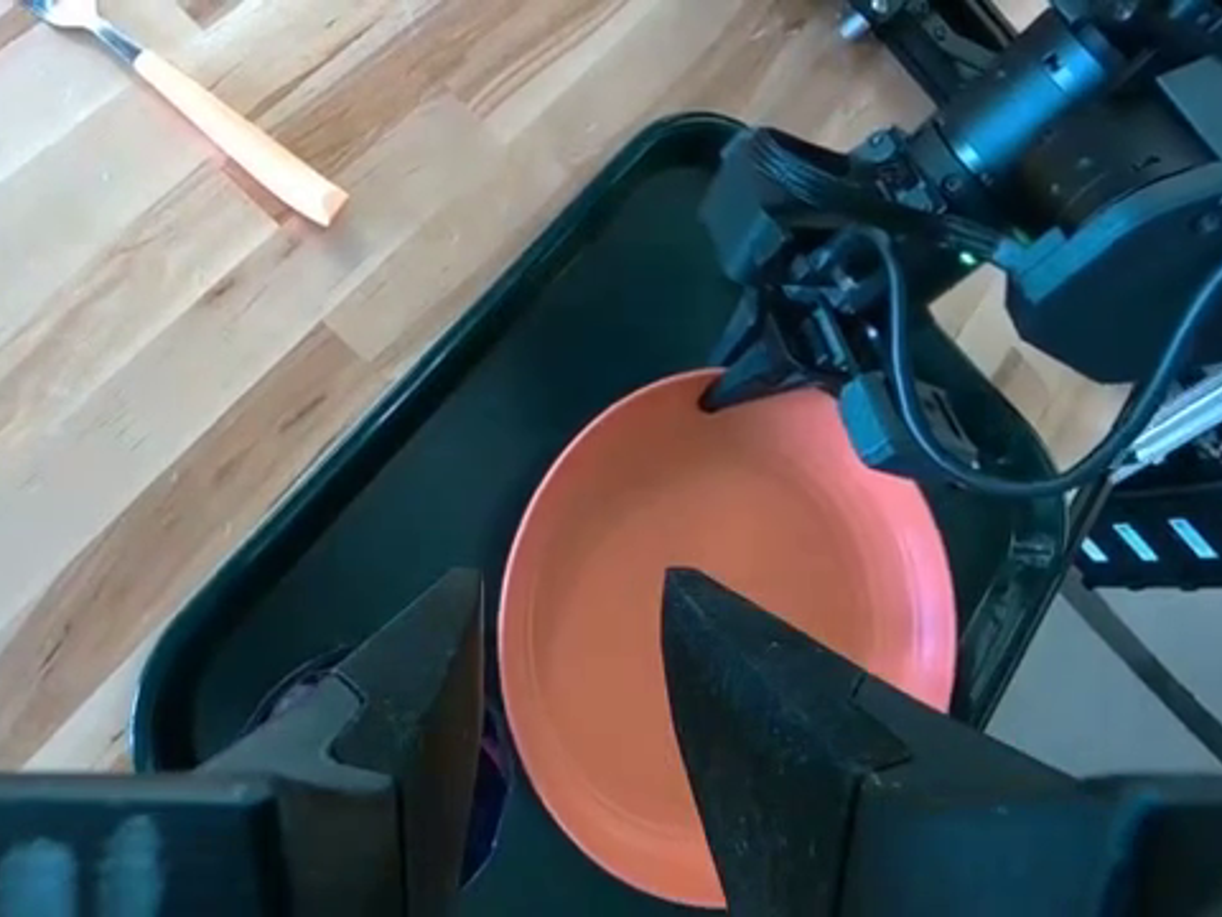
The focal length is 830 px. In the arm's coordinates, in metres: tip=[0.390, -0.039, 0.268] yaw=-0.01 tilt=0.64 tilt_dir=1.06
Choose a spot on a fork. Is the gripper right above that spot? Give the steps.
Fork: pixel (278, 169)
Going straight down, the gripper lands at: (326, 626)
Error right in the picture ≈ -0.032 m
Error up in the picture ≈ 0.207 m
Picture right, in the arm's axes = (cos(yaw), sin(yaw)) = (cos(-0.01), sin(-0.01)) = (1.000, -0.010)
Picture up, in the arm's axes = (-sin(yaw), cos(yaw)) = (0.010, 1.000)
Move = error right · picture right + error up · picture up = -0.032 · (1.000, -0.010) + 0.207 · (0.010, 1.000) = (-0.030, 0.207) m
Goal = tip + move = (0.390, -0.039) + (-0.030, 0.207) = (0.360, 0.168) m
Length of the move = √((-0.030)² + 0.207²) = 0.209 m
Lined up (within 0.02 m)? 0.209 ≥ 0.02, so no
